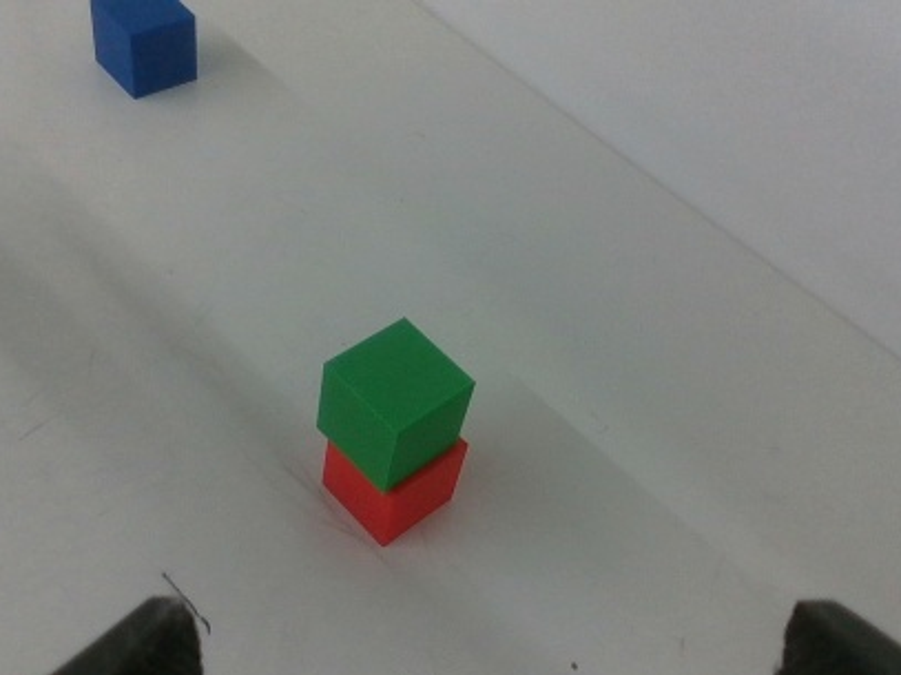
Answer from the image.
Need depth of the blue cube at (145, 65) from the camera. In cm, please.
About 67.8cm.
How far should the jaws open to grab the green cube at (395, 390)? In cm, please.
About 6.8cm.
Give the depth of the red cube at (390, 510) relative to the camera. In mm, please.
About 486mm.
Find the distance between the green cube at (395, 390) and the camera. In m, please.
About 0.450m.
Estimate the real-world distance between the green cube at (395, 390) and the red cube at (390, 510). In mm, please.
About 68mm.
